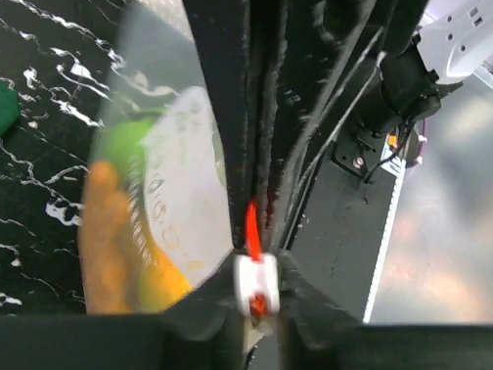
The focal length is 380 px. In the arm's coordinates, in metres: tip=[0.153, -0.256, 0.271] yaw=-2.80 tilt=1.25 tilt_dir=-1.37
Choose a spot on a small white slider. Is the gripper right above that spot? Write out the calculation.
Small white slider: pixel (255, 284)
Spot straight below the gripper: (158, 307)
Offset right in the picture ≈ -0.018 m, after correcting for the viewing angle (in raw pixels, the point is right of the landing spot)
Offset up in the picture ≈ -0.019 m, after correcting for the viewing angle (in raw pixels, the point is above the landing spot)
Picture right, in the arm's axes = (cos(yaw), sin(yaw)) = (cos(-2.80), sin(-2.80)) = (-0.942, -0.335)
Picture up, in the arm's axes = (-sin(yaw), cos(yaw)) = (0.335, -0.942)
Move = offset right * picture right + offset up * picture up = -0.018 * (-0.942, -0.335) + (-0.019) * (0.335, -0.942) = (0.011, 0.024) m
New position = tip + move = (0.153, -0.256) + (0.011, 0.024) = (0.164, -0.232) m
Distance to move = sqrt(0.011^2 + 0.024^2) = 0.026 m
Lined up (within 0.02 m)? 0.026 >= 0.02, so no
